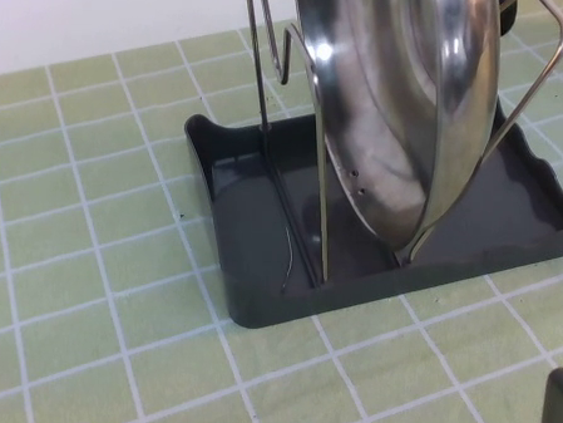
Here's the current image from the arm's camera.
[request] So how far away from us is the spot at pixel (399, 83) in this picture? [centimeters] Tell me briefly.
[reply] Depth: 38.4 centimeters.
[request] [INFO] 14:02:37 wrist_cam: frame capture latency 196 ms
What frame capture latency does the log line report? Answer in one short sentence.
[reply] The log line reports a frame capture latency of 196 ms.
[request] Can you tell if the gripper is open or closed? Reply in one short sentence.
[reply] No, too little of the gripper is in view to tell whether it is open or closed.
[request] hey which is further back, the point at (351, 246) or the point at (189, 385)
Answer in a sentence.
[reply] The point at (351, 246) is the more distant one.
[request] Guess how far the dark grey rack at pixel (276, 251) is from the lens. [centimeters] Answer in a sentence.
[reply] I'd estimate 42.6 centimeters.
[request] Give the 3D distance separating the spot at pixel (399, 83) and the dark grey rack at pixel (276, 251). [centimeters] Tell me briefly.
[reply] approx 11.5 centimeters
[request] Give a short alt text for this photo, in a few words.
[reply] Shiny metal cookware in a rack on green tiles
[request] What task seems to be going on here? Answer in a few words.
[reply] Handling metal cookware on a rack
